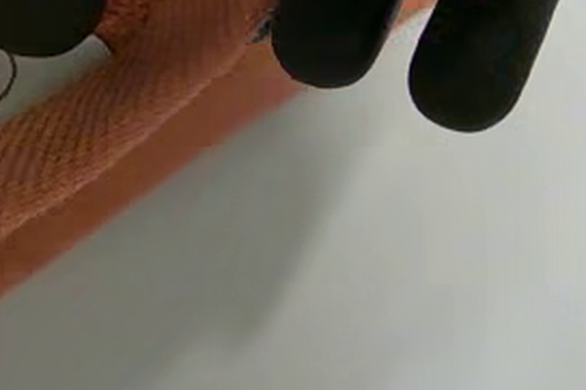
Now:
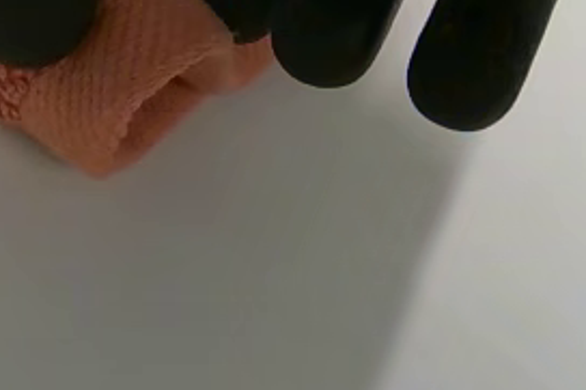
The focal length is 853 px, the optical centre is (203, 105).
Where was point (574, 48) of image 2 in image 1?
[576, 117]
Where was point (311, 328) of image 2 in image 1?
[243, 332]
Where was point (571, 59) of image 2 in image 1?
[569, 128]
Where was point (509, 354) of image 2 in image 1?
[405, 388]
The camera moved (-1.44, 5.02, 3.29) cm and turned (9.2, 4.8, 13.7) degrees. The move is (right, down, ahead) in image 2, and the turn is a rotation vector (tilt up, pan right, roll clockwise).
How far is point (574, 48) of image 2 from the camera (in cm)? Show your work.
Match in image 1: (576, 117)
Lens distortion: small
Corrected for the turn = (576, 117) rotated by (-9.2, -4.8, -13.7) degrees = (505, 173)
Parallax in y = 173 - 48 = 125 px
Pixels from centre = 173 - 105 = 68 px
Depth = (focal length · move down - pixels from centre · move ahead) / parallax = (853 · 5.02 - 68 · 3.29) / 125 = (4282.06 - 223.72) / 125 = 4058.34 / 125 = 32.5 cm
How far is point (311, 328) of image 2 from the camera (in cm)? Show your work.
Match in image 1: (243, 332)
Lens distortion: small
Corrected for the turn = (243, 332) rotated by (-9.2, -4.8, -13.7) degrees = (245, 476)
Parallax in y = 476 - 328 = 148 px
Pixels from centre = 476 - 105 = 371 px
Depth = (focal length · move down - pixels from centre · move ahead) / parallax = (853 · 5.02 - 371 · 3.29) / 148 = (4282.06 - 1220.59) / 148 = 3061.47 / 148 = 20.7 cm
